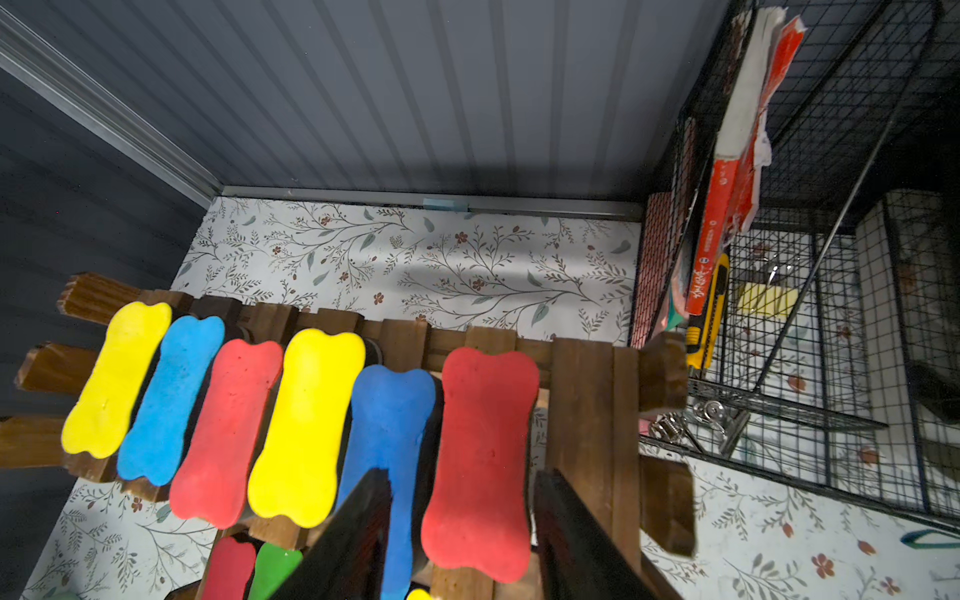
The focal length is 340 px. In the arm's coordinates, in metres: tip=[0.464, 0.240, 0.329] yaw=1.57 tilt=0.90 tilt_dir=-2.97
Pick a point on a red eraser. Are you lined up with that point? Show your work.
Red eraser: at (475, 532)
Where the gripper would land if lowered vertically: (481, 480)
Gap right in the image ~ -0.002 m
Gap up in the image ~ -0.015 m
Image right, in the arm's axes = (cos(yaw), sin(yaw)) = (cos(1.57), sin(1.57)) = (0.001, 1.000)
Image up, in the arm's axes = (-sin(yaw), cos(yaw)) = (-1.000, 0.001)
Move = gap right * image right + gap up * image up = -0.002 * (0.001, 1.000) + (-0.015) * (-1.000, 0.001) = (0.015, -0.002) m
Target = tip + move = (0.464, 0.240) + (0.015, -0.002) = (0.479, 0.238) m
Distance to move = sqrt(0.015**2 + (-0.002)**2) = 0.015 m
Lined up (within 0.02 m)? 0.015 < 0.02, so yes
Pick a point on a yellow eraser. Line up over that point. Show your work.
Yellow eraser: at (98, 421)
Where the gripper would land if lowered vertically: (481, 480)
Gap right in the image ~ -0.188 m
Gap up in the image ~ 0.018 m
Image right, in the arm's axes = (cos(yaw), sin(yaw)) = (cos(1.57), sin(1.57)) = (0.001, 1.000)
Image up, in the arm's axes = (-sin(yaw), cos(yaw)) = (-1.000, 0.001)
Move = gap right * image right + gap up * image up = -0.188 * (0.001, 1.000) + 0.018 * (-1.000, 0.001) = (-0.018, -0.188) m
Target = tip + move = (0.464, 0.240) + (-0.018, -0.188) = (0.446, 0.052) m
Distance to move = sqrt((-0.018)**2 + (-0.188)**2) = 0.189 m
Already lined up (within 0.02 m)? 0.189 >= 0.02, so no
